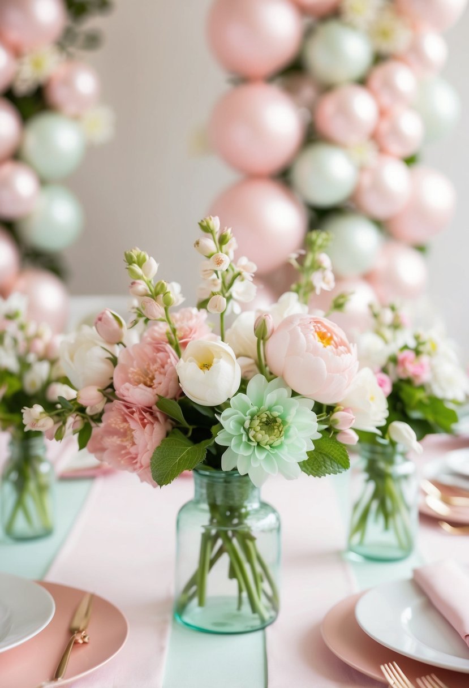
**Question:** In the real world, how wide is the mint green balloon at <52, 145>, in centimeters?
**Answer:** About 17.1 centimeters across.

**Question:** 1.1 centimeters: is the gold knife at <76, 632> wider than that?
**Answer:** yes

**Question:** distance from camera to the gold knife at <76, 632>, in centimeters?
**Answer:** Somewhere near 118.3 centimeters.

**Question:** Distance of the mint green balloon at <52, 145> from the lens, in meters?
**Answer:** Depth: 2.937 meters.

